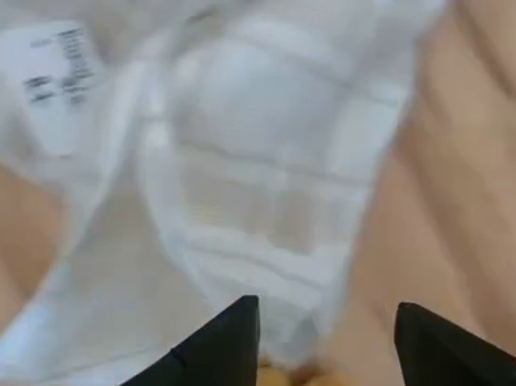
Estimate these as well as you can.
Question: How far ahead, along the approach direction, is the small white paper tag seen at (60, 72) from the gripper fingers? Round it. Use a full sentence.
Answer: Depth-wise, along the approach, the small white paper tag seen at (60, 72) lies in front of the fingers by 4 inches.

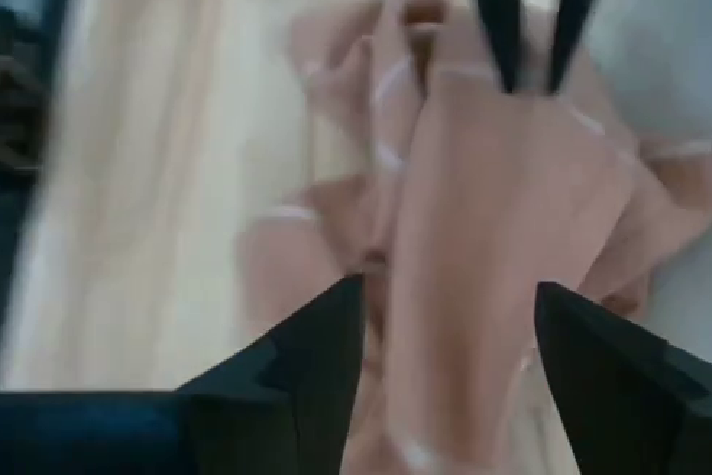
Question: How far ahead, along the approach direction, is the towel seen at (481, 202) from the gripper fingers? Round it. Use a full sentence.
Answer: Depth-wise, along the approach, the towel seen at (481, 202) lies in front of the fingers by 4 inches.

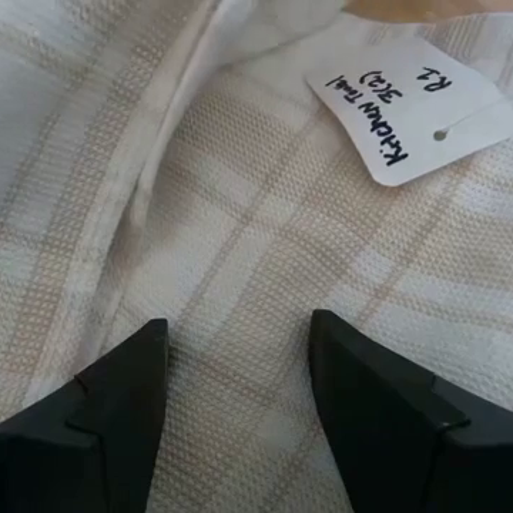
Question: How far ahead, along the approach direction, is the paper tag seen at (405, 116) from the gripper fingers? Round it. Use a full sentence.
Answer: Depth-wise, along the approach, the paper tag seen at (405, 116) lies in front of the fingers by 1 inch.

